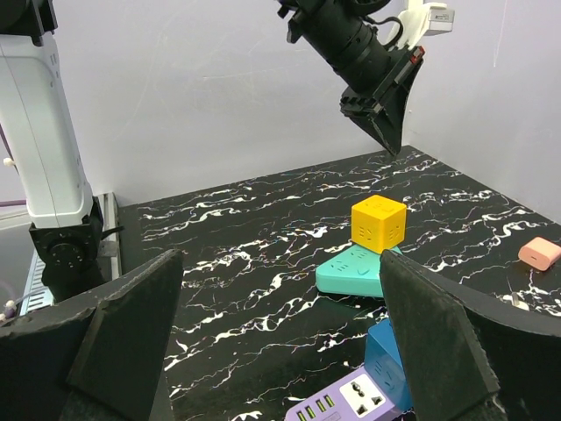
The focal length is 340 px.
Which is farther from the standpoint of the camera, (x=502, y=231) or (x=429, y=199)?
(x=429, y=199)

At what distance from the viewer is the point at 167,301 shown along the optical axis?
5.13 inches

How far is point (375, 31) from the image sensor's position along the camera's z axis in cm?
38.6

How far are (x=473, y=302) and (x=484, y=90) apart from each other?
750mm

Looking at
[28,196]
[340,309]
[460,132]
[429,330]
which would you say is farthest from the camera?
[460,132]

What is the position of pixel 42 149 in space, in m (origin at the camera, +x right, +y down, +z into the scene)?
(-0.248, -0.067, 0.349)

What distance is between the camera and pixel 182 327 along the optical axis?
1.468 ft

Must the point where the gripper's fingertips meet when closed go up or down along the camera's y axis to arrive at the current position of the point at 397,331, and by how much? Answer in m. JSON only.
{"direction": "down", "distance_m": 0.024}

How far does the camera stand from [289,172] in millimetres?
803

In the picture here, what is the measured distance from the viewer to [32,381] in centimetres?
6.1

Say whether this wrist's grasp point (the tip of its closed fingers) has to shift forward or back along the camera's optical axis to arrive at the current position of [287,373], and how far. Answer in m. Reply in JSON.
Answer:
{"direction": "forward", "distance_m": 0.244}

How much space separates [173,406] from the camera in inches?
14.28

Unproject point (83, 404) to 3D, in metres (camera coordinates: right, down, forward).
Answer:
(-0.045, 0.043, 0.076)

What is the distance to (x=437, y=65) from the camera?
774 mm

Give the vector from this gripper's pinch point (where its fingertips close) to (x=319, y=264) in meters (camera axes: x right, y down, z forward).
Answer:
(0.058, 0.060, 0.394)

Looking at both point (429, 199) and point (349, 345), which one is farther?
point (429, 199)

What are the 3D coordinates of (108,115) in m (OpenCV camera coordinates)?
(-0.339, -0.191, 0.658)

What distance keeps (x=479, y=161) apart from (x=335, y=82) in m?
0.370

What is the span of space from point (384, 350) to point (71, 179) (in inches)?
14.62

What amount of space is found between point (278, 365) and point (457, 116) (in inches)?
26.25

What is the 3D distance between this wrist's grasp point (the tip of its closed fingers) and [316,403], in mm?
250

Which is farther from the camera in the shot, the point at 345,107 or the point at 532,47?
the point at 532,47

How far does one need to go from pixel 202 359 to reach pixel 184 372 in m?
0.025

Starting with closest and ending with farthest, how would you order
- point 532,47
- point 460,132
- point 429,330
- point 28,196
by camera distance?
point 429,330
point 28,196
point 532,47
point 460,132

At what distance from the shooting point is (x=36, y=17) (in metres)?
0.288

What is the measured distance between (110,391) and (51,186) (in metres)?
0.360

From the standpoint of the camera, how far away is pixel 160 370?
123 mm
